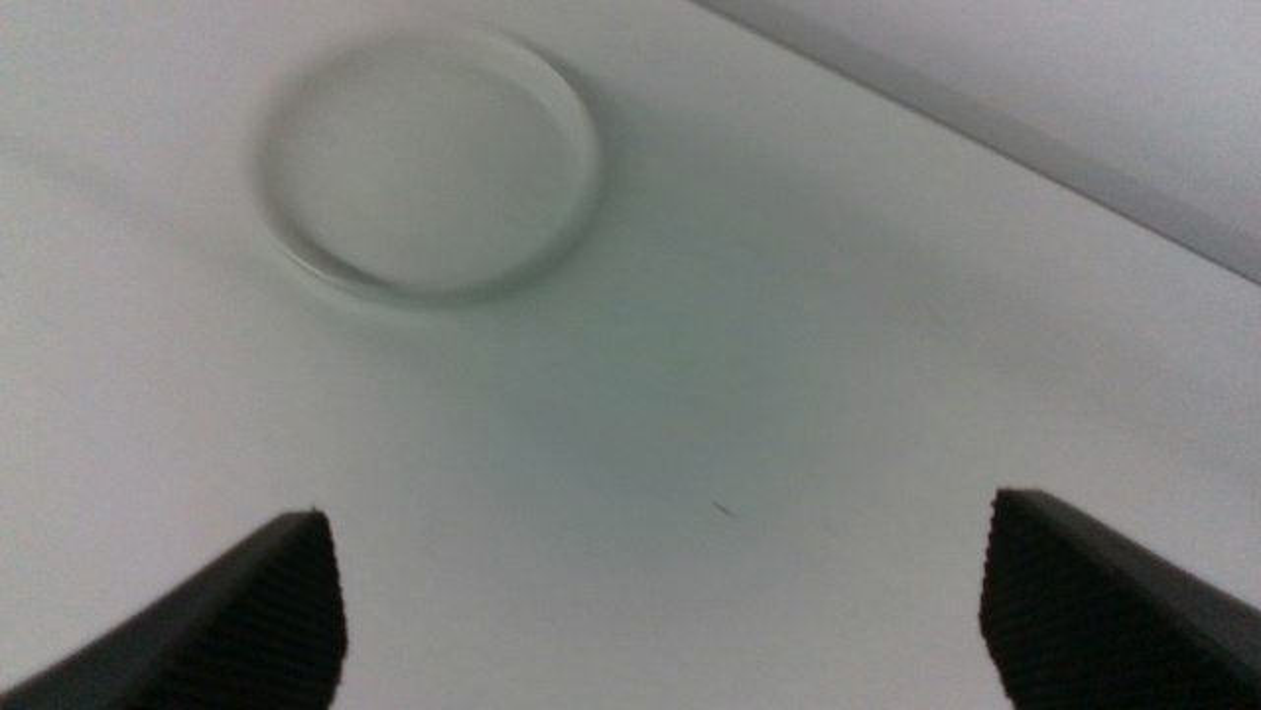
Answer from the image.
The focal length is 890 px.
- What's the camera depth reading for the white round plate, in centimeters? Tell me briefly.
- 48.2cm or so.
